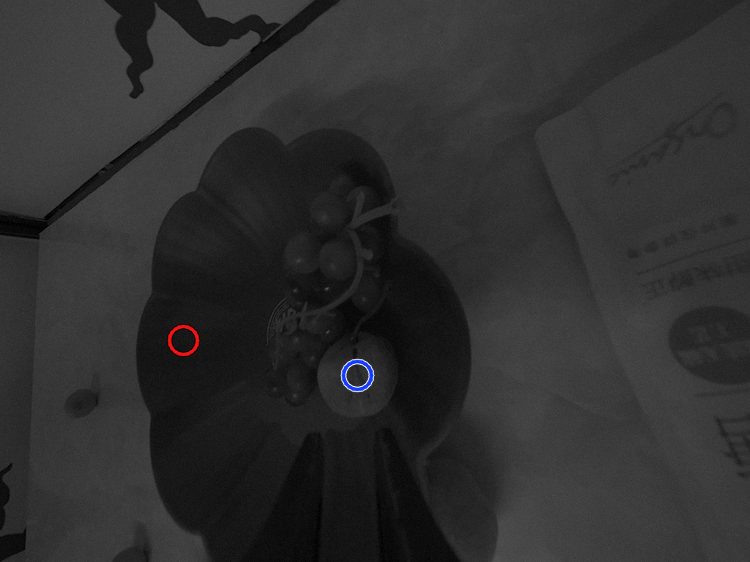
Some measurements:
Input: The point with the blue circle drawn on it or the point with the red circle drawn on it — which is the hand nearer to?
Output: the point with the blue circle drawn on it
